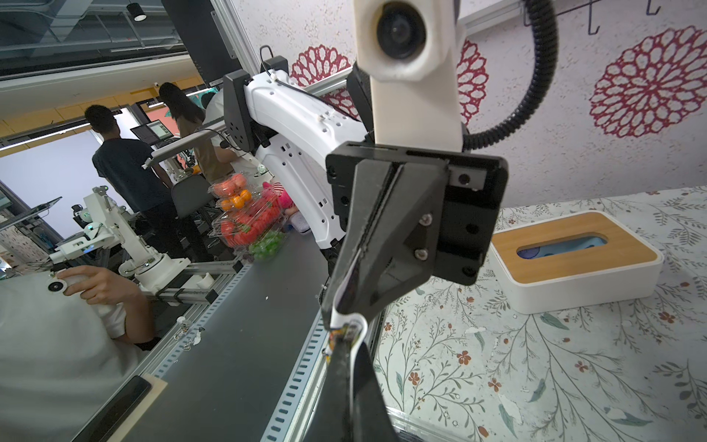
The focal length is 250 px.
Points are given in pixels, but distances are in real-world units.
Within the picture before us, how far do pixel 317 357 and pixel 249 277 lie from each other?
1.278ft

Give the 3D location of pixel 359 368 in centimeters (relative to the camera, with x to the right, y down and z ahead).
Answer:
(0.3, 4.5, 7.8)

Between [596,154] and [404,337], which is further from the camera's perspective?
[596,154]

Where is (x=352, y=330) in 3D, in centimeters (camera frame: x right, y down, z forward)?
(0.1, 3.7, 8.7)

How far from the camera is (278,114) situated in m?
0.316

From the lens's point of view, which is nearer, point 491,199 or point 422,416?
point 491,199

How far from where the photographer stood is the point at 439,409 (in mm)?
323

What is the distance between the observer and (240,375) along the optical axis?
0.479 m

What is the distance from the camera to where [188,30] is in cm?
69.1

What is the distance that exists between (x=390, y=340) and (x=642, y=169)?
62.9cm

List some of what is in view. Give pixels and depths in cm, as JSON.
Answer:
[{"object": "wooden lid", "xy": [574, 252], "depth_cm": 36.4}]

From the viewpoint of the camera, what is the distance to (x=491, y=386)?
1.061ft

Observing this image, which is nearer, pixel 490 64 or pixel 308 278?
pixel 490 64

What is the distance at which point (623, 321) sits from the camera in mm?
327

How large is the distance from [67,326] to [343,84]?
93.8cm

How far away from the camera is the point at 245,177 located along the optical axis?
0.789m

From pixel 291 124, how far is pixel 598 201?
616mm

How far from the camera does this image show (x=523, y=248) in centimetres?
40.5
